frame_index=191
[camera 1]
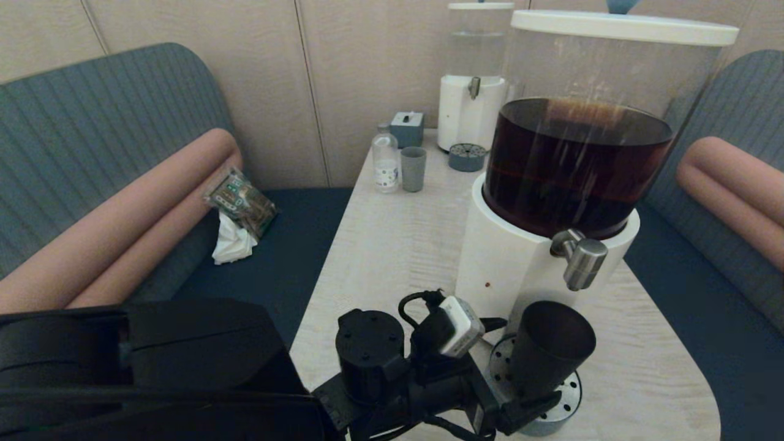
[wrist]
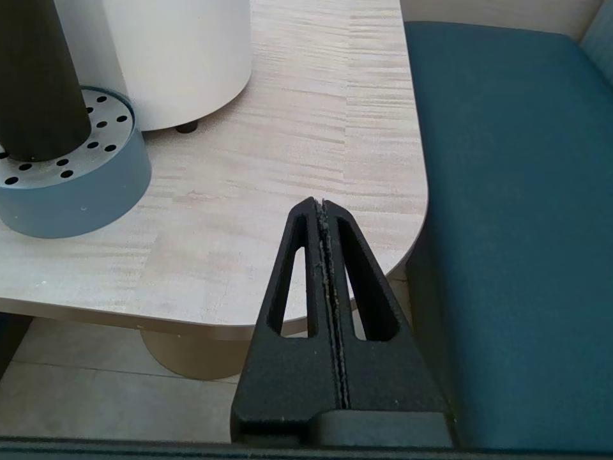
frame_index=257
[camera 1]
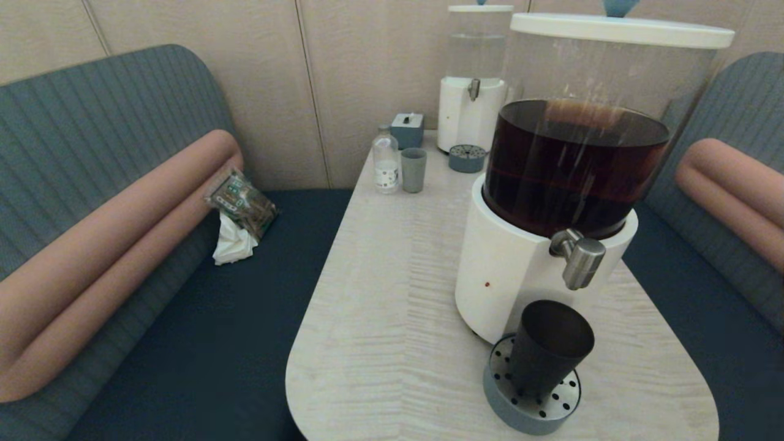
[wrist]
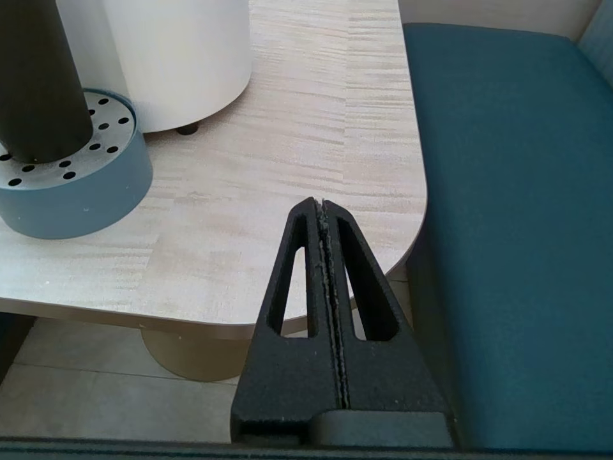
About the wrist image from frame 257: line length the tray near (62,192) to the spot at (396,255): 23.4 cm
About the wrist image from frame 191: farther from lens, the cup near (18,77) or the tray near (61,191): The tray
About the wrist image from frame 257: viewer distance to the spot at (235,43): 35.3 cm
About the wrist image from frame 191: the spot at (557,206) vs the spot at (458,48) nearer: The spot at (557,206)
